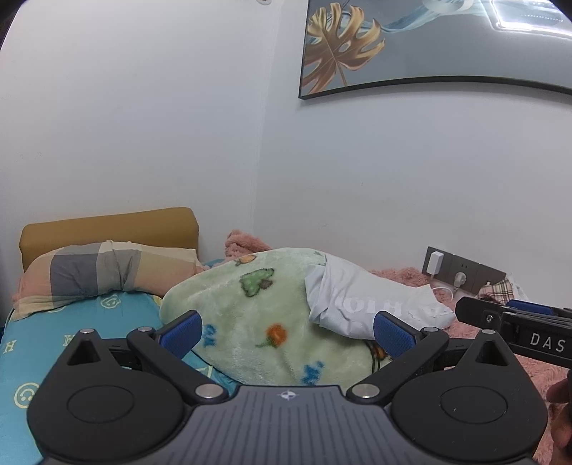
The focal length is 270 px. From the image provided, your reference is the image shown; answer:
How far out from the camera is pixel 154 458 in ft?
0.115

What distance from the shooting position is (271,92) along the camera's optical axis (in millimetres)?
1257

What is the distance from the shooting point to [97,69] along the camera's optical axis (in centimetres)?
77.9

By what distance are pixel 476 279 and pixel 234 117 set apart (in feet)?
4.254

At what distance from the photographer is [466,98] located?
0.523 meters

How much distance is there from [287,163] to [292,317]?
890 mm

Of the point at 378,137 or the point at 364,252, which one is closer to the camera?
the point at 378,137

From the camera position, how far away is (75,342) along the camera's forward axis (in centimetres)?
6.7

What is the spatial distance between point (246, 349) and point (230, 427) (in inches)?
18.73

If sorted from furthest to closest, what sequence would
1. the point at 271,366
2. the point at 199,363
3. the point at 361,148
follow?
the point at 361,148
the point at 199,363
the point at 271,366

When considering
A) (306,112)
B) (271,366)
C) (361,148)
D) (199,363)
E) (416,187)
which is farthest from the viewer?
(306,112)

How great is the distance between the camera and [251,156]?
54.58 inches

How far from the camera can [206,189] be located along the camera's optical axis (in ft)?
4.244

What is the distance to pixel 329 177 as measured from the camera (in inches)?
39.37

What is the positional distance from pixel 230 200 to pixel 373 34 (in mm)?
1058

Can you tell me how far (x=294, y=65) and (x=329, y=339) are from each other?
48.57 inches

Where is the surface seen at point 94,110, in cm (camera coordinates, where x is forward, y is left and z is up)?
(85.1, 88.5, 63.1)

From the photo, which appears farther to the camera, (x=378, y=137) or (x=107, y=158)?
(x=107, y=158)

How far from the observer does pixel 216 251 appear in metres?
1.411

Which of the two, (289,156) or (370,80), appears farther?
(289,156)

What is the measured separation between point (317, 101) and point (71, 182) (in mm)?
1157

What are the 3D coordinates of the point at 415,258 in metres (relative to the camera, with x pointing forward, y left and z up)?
(0.738, -0.382, -0.028)

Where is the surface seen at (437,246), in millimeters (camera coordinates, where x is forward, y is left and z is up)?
(673, -422, 7)
